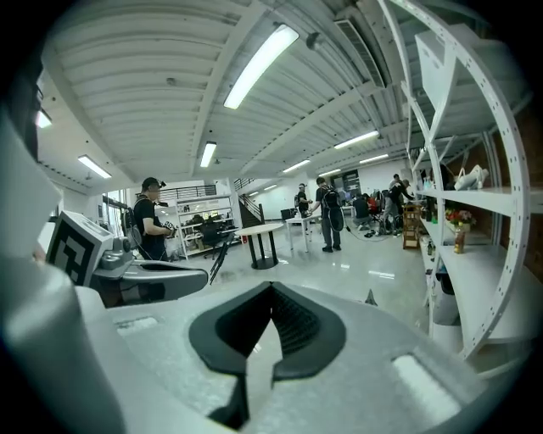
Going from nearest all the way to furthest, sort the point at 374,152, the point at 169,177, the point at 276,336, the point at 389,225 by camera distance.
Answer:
the point at 276,336 → the point at 389,225 → the point at 169,177 → the point at 374,152

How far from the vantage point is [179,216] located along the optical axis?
11.163 ft

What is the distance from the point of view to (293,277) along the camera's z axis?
1819mm

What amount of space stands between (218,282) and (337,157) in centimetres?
561.5

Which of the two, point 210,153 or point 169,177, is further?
point 169,177

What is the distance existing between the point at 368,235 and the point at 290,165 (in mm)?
3670

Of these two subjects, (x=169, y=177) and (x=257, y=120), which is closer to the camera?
(x=257, y=120)

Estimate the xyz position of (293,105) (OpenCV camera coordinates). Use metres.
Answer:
(0.368, -2.067, 1.886)

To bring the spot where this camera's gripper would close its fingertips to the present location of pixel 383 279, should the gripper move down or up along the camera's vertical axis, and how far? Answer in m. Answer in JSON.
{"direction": "down", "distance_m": 0.704}

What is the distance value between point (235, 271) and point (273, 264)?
74.7cm

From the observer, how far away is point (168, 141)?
2.003 m

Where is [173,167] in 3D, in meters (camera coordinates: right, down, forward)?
(-2.938, -1.520, 3.102)

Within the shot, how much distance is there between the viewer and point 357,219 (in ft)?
11.777

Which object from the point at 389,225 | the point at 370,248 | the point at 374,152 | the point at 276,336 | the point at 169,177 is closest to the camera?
the point at 276,336

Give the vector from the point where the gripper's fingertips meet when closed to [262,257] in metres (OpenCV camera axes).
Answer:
(-0.217, 0.784, 2.606)

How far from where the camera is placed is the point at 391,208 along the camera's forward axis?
2.835 m

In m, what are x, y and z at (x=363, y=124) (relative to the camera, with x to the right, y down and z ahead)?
(2.306, -2.412, 2.432)

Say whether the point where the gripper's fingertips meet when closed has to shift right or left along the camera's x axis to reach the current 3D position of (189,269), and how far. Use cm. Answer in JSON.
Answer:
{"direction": "left", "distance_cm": 10.4}

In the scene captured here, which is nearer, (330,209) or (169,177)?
(330,209)

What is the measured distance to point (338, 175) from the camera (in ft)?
16.264

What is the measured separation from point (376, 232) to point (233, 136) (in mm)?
4168

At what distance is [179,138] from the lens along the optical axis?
2063 mm

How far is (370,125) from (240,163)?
4057 millimetres

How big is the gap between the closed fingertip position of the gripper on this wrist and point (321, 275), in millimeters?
1926

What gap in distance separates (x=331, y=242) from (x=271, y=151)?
2780mm

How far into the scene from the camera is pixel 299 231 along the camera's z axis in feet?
16.289

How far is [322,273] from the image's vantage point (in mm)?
1774
